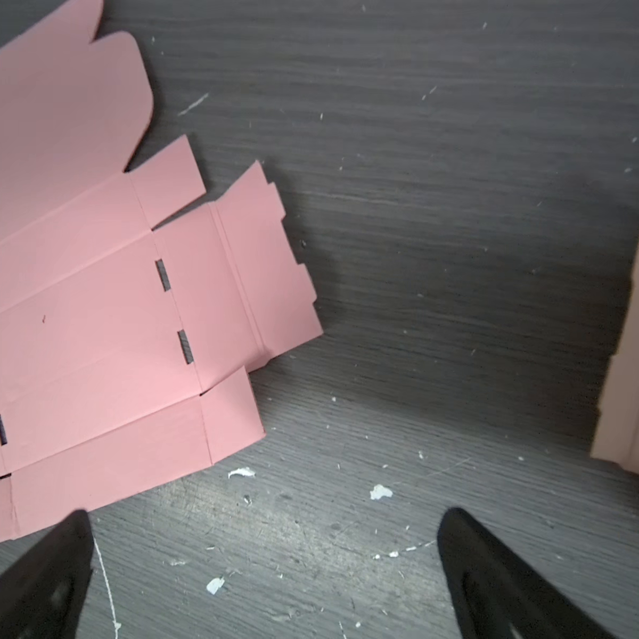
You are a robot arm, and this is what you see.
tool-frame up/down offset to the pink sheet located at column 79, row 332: Down: 0.9 in.
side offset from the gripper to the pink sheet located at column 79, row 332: Left: 4.8 in.
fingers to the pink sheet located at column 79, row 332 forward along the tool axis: 5.8 in.
